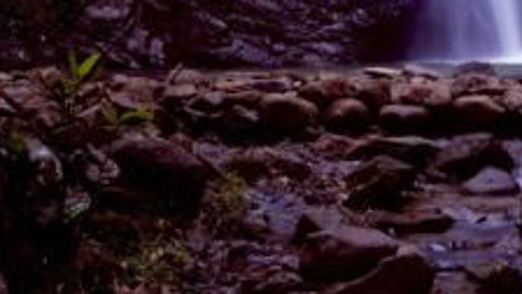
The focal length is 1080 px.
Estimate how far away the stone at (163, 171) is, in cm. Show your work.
Endpoints: (117, 171), (212, 171)
True size: about 36.9 cm
Size in pixels = 212 - 117 = 95 px
Distance = focal length * true size / size in pixels = 1080 * 36.9 / 95 = 419.5 cm
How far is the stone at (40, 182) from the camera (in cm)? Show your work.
Endpoints: (38, 139), (44, 229)
True size: about 27.0 cm
Size in pixels = sqrt((44 - 38)^2 + (229 - 139)^2) = 90 px
Distance = focal length * true size / size in pixels = 1080 * 27.0 / 90 = 324.0 cm
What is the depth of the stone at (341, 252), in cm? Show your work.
Endpoints: (299, 262), (394, 245)
True size: about 32.0 cm
Size in pixels = sqrt((394 - 299)^2 + (262 - 245)^2) = 97 px
Distance = focal length * true size / size in pixels = 1080 * 32.0 / 97 = 356.3 cm
